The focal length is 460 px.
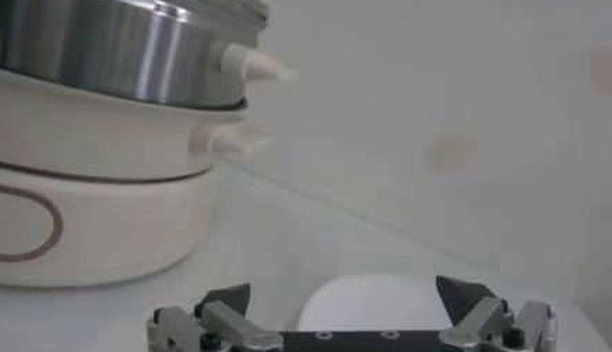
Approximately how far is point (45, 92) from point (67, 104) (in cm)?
1.3

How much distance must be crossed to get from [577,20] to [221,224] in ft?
1.713

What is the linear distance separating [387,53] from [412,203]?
22.1 cm

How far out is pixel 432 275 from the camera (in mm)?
579

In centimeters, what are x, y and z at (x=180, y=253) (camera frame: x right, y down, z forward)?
(-10.8, 6.7, 40.4)

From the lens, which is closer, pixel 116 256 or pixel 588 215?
pixel 116 256

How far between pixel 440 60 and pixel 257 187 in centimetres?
31.6

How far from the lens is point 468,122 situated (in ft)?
2.107

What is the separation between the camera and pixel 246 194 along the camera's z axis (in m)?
0.636

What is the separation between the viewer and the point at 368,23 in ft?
2.118

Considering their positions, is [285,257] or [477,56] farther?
[477,56]

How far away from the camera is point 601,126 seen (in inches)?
23.79

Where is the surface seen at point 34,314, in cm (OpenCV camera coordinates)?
(-18.0, 9.2, 30.8)

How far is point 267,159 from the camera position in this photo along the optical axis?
71.8 cm

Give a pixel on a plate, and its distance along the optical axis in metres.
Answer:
(377, 296), 0.439 metres

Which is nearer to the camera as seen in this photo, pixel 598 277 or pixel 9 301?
pixel 9 301

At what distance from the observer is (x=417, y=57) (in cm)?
64.0

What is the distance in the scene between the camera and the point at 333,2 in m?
0.651
